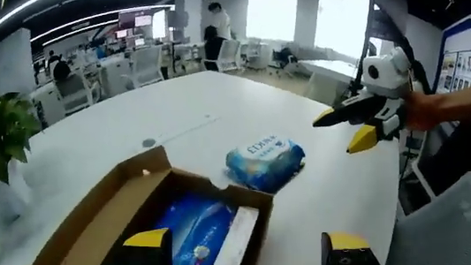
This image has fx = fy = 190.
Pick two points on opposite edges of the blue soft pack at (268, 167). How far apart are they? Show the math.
Physical size: about 10.1 cm
Opposite edges: (258, 141), (277, 190)
Size in pixels = sqrt((277 - 258)^2 + (190 - 141)^2) = 53 px
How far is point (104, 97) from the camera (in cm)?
223.7
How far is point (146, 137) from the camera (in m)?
0.48
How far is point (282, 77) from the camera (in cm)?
418.4
